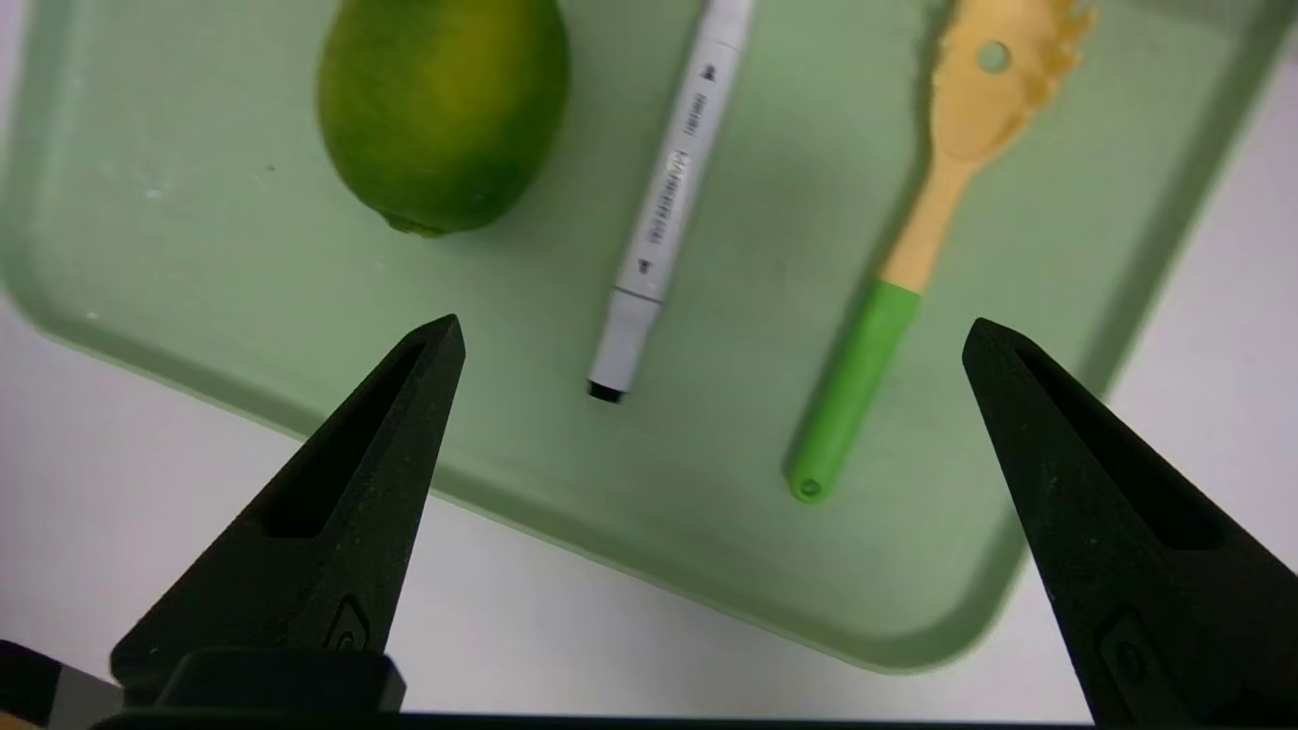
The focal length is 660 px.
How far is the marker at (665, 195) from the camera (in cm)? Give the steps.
Actual span ≈ 1.6 cm
Edges: (646, 189), (693, 205)
Span in pixels = √((693 − 646)² + (205 − 189)²) = 50 px
Depth = focal length × actual span / span in pixels = 660 × 1.6 / 50 = 21.1 cm
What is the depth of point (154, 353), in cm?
24.7
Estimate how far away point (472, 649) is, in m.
0.253
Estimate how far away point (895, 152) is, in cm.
21.1
